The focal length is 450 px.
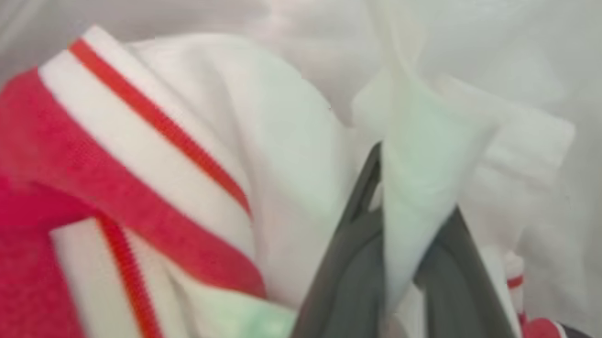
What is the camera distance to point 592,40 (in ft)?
0.434

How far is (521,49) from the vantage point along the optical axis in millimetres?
141

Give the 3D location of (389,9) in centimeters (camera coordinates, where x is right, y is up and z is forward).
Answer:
(3.0, 5.4, 14.4)

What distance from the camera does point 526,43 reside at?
140 millimetres

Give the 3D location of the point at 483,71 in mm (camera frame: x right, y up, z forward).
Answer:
(63, 34, 144)

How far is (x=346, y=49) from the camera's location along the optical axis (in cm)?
14.9

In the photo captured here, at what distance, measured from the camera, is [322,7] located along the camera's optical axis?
0.148m

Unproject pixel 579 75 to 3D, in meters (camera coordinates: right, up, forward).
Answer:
(0.094, 0.031, 0.135)

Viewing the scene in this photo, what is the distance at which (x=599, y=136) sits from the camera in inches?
5.29

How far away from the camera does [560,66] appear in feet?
0.450

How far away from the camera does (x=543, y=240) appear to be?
14.4cm

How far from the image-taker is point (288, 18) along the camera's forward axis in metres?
0.151
